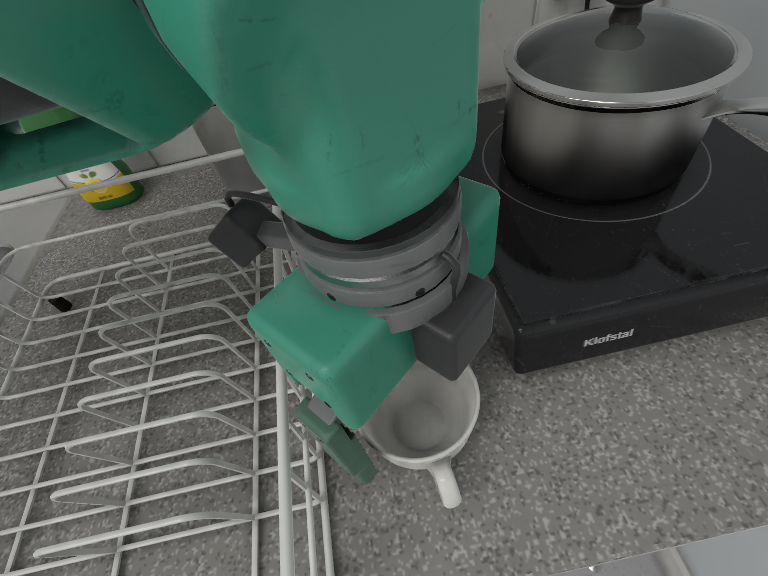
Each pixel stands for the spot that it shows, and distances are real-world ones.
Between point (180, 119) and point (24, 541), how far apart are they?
1.259 ft

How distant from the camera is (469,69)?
99 mm

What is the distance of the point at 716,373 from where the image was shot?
1.013ft

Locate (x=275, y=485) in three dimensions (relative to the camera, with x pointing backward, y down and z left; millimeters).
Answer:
(-305, 153, 84)

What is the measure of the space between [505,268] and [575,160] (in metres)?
0.11

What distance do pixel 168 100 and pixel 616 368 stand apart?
1.146ft

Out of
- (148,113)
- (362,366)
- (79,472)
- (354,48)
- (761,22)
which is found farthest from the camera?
(761,22)

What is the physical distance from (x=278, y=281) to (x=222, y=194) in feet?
1.16

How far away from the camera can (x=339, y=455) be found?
0.622 ft

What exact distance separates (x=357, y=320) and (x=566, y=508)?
9.12 inches

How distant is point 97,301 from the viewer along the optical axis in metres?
0.47

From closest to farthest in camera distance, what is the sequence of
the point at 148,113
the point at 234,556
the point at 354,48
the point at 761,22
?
the point at 354,48
the point at 148,113
the point at 234,556
the point at 761,22

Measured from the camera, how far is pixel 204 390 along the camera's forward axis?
1.207 ft

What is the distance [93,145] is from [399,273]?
98 mm

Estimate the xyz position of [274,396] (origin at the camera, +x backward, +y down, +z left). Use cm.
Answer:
(-33.8, 9.3, 9.4)

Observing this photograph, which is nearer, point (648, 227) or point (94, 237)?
point (648, 227)

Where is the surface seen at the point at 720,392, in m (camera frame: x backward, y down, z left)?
(-0.299, 0.079, -0.255)

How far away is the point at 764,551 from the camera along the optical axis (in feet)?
2.10

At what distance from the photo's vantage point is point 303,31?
0.07m

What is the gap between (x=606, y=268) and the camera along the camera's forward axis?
12.09 inches

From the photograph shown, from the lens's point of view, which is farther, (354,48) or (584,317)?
(584,317)

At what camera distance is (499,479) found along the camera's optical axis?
285mm

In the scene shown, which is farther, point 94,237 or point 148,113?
point 94,237
